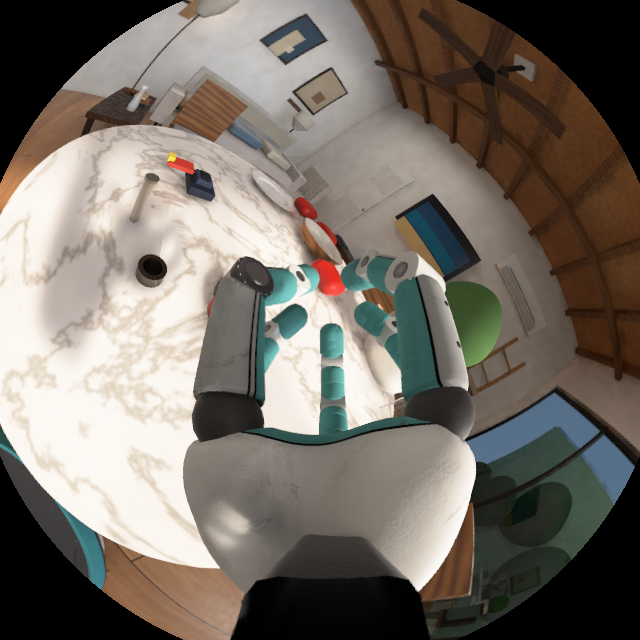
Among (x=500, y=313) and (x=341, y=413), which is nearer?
(x=341, y=413)

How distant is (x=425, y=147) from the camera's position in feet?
8.548

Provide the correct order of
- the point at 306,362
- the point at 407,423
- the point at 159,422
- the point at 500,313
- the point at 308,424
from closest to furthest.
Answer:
the point at 407,423 < the point at 159,422 < the point at 308,424 < the point at 306,362 < the point at 500,313

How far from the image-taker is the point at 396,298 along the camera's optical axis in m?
0.067

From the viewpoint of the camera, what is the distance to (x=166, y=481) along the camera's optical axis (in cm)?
13.1

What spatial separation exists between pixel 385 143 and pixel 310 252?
405.8cm

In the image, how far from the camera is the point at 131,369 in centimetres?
16.4

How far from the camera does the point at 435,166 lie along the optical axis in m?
2.595

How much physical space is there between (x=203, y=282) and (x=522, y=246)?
13.069 ft

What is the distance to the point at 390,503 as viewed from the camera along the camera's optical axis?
0.073 feet

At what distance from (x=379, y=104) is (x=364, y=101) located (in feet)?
1.385

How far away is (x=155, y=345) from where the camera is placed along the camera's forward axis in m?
0.203

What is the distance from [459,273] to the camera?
2.576 meters

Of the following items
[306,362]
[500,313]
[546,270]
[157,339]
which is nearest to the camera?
[157,339]

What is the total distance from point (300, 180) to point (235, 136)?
122.0cm

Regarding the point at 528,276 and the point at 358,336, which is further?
the point at 528,276

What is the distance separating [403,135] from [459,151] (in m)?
1.144

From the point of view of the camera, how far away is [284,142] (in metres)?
2.475

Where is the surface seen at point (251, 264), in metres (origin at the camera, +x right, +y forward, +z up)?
(-0.025, 0.072, 0.020)

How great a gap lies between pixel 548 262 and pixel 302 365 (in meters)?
4.103

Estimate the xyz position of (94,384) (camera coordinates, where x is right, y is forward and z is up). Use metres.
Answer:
(-0.232, 0.117, -0.066)

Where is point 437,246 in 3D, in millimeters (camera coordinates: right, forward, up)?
(1772, 2686, 1108)

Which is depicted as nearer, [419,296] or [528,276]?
[419,296]
